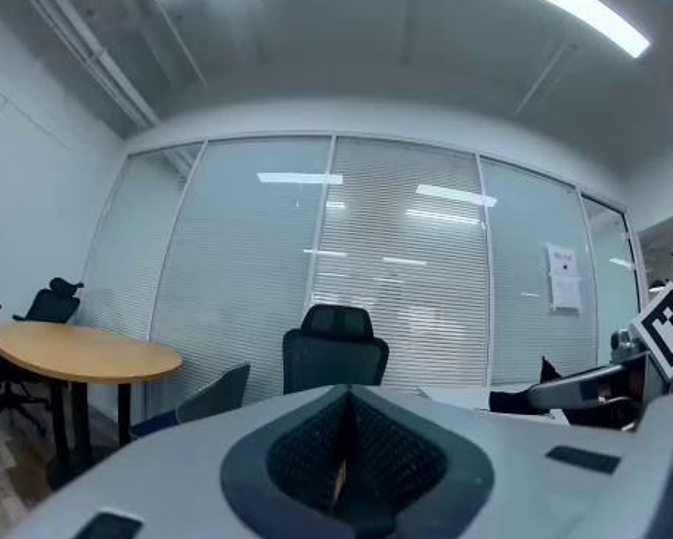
> What's the camera depth reading for the spot at (x=306, y=121)? Tell me briefly.
Its depth is about 1.60 m.
> In this photo, does the spot at (x=517, y=185) lie less than 3 m from the point the shot was taken from?
Yes
> Compute the depth of the spot at (x=198, y=151) in camera coordinates. Tell me briefly.
Around 1.62 m.
> For this image, determine the depth of the spot at (x=515, y=220). Tell me briefly.
Depth: 1.31 m.
